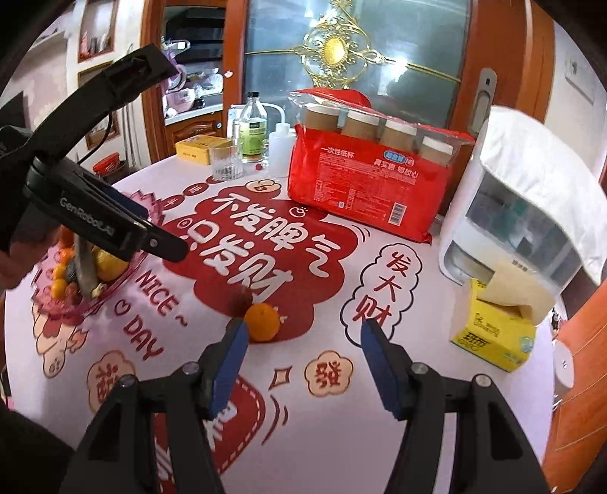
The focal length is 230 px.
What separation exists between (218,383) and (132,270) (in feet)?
1.064

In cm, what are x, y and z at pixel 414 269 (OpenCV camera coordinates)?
(18.0, 1.3, 35.1)

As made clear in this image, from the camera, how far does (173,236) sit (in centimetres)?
14.1

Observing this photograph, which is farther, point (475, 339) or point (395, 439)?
point (475, 339)

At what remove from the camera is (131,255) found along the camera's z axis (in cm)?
9.0

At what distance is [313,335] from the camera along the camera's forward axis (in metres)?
0.261

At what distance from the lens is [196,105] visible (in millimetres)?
1196

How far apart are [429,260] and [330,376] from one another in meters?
0.272

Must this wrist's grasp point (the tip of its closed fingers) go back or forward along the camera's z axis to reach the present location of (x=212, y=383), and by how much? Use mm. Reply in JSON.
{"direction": "back", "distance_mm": 62}

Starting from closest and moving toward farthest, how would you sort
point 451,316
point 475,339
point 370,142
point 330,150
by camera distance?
point 475,339 → point 451,316 → point 370,142 → point 330,150

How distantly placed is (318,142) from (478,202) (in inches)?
10.51

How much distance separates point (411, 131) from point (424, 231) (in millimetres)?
179

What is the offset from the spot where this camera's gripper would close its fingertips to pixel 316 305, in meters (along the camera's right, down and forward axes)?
(0.015, 0.019, 0.162)

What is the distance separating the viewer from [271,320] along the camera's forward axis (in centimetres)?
23.6

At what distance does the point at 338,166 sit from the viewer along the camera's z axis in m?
0.364

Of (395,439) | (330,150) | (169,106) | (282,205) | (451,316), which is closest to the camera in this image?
(395,439)

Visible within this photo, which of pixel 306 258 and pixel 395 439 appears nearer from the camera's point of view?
pixel 395 439

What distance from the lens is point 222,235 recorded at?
14.44 inches

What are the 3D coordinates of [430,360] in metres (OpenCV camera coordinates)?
(0.157, 0.123, 0.241)

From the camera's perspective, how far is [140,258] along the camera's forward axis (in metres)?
0.305

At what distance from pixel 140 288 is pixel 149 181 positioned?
0.387m

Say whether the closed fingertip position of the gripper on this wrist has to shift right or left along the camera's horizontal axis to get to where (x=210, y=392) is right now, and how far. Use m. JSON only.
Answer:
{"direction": "left", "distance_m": 0.032}

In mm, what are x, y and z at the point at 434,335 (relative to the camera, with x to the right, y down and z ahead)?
(176, 99, 267)

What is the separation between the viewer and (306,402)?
8.06 inches

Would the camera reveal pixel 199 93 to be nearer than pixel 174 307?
No

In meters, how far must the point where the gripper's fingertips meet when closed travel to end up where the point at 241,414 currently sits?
0.144

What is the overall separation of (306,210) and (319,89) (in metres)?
0.235
